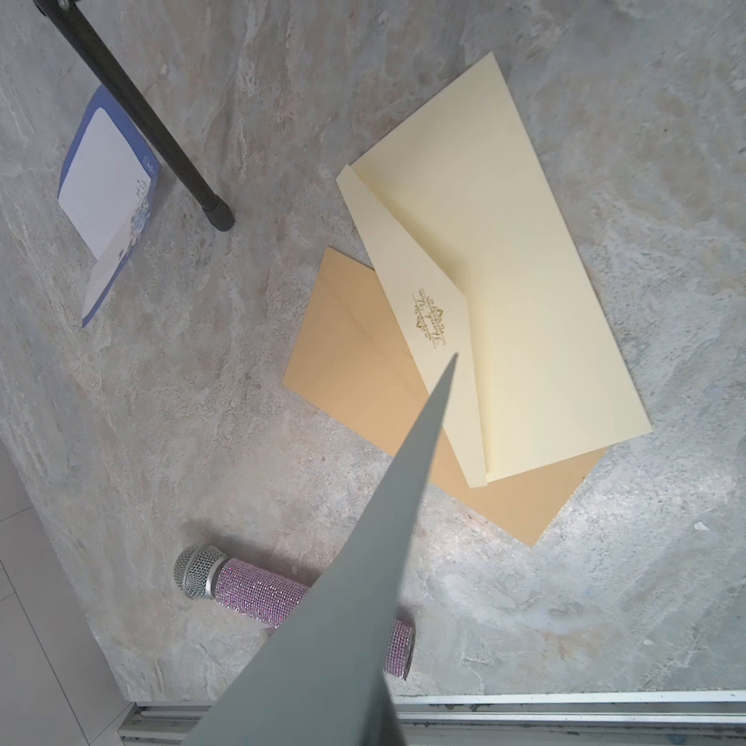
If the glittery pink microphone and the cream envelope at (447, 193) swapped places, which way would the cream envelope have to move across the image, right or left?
left
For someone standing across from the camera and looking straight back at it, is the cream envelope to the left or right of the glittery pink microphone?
left
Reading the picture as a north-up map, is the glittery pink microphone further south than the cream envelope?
yes
